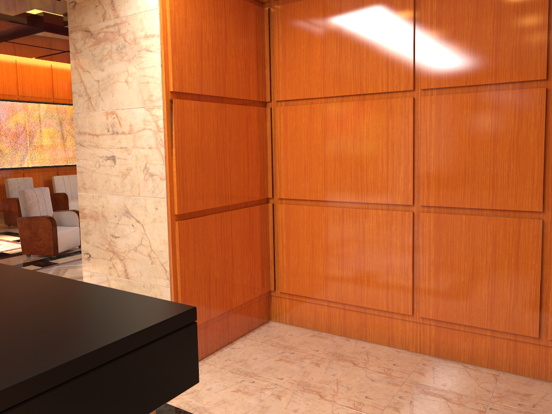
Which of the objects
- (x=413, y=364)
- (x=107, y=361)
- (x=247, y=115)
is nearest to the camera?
(x=107, y=361)

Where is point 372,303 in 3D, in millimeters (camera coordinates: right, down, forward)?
(728, 872, 3595)

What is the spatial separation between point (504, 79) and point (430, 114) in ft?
1.62

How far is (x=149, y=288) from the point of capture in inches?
129

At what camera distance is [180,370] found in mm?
1110

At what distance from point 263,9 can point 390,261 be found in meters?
2.23

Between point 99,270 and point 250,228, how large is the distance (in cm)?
118

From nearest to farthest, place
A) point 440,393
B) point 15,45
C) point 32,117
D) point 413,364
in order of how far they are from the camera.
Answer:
point 440,393 < point 413,364 < point 15,45 < point 32,117

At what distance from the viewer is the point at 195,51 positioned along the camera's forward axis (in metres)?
3.23

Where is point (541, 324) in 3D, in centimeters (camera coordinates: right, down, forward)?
(167, 86, 300)

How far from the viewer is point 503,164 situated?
3026 mm

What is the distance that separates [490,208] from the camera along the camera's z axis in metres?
3.09

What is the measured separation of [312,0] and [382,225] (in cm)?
178

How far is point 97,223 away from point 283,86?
1.78 meters

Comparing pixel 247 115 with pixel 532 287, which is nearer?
pixel 532 287

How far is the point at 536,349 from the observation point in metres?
3.04

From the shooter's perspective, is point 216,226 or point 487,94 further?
point 216,226

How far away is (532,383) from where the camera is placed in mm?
3017

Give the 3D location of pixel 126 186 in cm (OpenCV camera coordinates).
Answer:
(-103, -1, 331)

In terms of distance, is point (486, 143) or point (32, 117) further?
point (32, 117)

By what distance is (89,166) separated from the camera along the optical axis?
3518mm

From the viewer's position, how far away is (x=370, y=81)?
3453 mm

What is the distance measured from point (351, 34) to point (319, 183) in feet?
3.71
